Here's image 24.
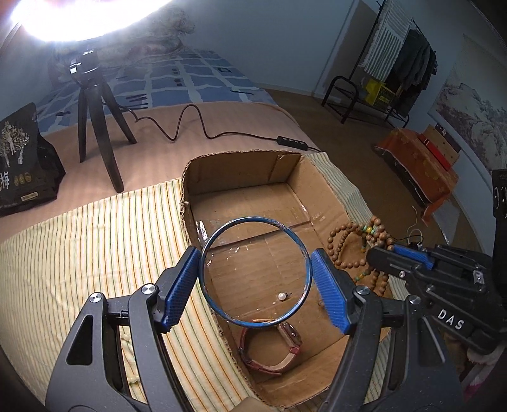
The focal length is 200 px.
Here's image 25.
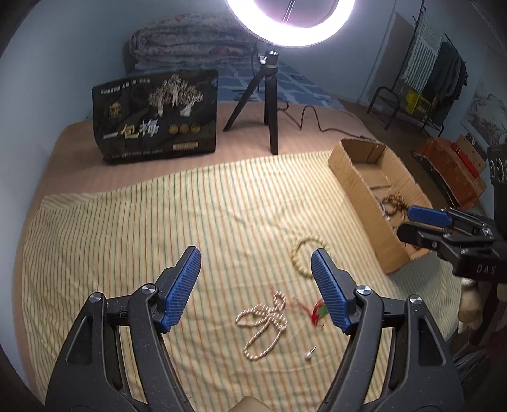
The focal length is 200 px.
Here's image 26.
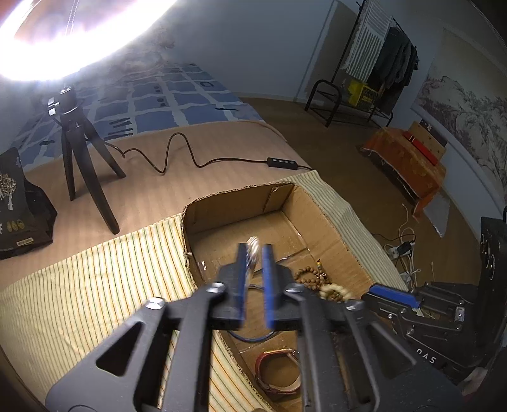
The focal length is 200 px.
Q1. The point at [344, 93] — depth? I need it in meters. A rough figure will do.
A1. About 1.54 meters.

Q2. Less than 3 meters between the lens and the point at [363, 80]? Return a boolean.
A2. True

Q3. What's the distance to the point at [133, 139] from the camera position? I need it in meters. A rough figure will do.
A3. Close to 0.36 meters.

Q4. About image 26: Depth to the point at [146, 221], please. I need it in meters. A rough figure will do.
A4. 0.25 meters, roughly.

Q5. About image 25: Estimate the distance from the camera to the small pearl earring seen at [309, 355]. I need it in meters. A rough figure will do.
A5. 0.17 meters from the camera.

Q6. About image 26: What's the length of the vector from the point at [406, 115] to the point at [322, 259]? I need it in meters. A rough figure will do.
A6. Around 3.18 meters.

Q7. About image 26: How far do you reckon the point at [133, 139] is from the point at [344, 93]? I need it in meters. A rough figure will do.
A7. Roughly 1.87 meters in a straight line.

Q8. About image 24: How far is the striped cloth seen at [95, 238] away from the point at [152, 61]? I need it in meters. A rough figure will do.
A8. About 0.94 meters, straight-line.

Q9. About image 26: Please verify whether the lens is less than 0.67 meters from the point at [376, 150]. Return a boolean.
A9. False

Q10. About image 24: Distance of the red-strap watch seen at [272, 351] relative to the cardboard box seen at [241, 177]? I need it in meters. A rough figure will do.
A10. Around 0.22 meters, point to point.

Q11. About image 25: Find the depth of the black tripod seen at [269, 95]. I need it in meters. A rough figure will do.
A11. 0.33 meters, roughly.

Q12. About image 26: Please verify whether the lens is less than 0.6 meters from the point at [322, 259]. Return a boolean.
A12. True

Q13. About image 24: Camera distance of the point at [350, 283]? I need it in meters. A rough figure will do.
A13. Somewhere near 0.08 meters.

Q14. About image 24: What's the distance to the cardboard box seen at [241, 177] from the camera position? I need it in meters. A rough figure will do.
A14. Its depth is about 0.26 meters.

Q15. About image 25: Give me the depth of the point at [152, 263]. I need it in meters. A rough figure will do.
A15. Roughly 0.21 meters.

